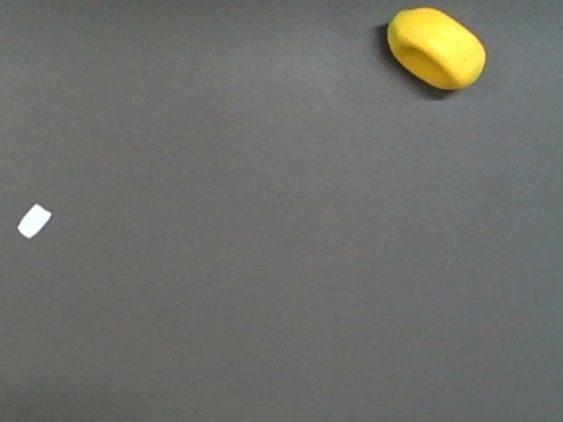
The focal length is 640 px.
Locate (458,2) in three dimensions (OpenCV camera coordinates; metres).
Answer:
(0.153, -0.184, 0.595)

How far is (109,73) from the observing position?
0.557 meters

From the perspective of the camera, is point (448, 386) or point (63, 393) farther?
point (448, 386)

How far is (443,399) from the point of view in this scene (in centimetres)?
59.7

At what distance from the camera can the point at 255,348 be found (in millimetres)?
574

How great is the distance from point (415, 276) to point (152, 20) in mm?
328

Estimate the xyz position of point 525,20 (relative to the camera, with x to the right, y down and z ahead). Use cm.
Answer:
(21.4, -16.8, 60.4)

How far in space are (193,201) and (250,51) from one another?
0.466 ft

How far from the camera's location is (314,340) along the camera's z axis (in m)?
0.581

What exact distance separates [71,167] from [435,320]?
0.356 m

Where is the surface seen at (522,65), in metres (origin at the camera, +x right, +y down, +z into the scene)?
(0.211, -0.129, 0.603)

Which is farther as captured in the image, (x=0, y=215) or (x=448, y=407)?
(x=448, y=407)

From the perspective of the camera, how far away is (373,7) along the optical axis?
1.922 ft

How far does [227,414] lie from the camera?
0.571m

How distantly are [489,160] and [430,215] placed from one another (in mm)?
72

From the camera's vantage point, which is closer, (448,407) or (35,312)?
(35,312)

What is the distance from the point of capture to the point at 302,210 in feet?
1.898

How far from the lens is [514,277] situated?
1.983ft

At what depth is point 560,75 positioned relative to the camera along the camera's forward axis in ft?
1.996

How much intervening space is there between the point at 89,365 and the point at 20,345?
66 mm

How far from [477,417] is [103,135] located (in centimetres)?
42.7
